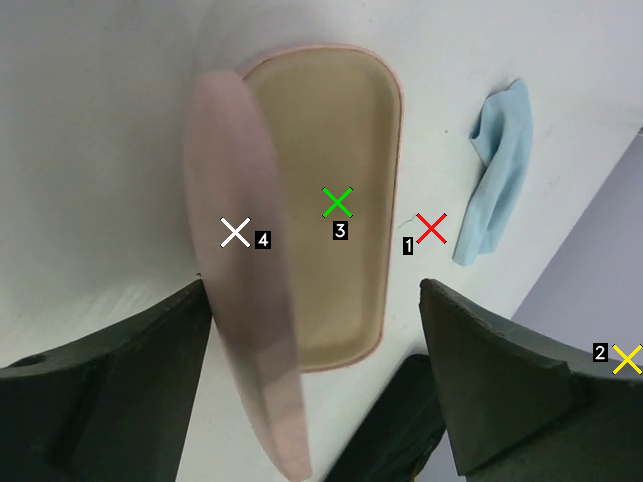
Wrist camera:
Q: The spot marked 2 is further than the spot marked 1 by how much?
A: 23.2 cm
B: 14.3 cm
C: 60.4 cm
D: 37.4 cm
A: A
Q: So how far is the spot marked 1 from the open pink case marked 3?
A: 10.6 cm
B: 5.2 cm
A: A
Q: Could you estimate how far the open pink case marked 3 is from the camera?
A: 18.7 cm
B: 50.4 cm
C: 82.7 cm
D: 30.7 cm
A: A
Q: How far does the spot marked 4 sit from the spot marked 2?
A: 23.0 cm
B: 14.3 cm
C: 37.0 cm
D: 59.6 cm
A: D
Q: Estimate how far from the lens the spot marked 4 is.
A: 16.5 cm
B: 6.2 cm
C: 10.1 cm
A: C
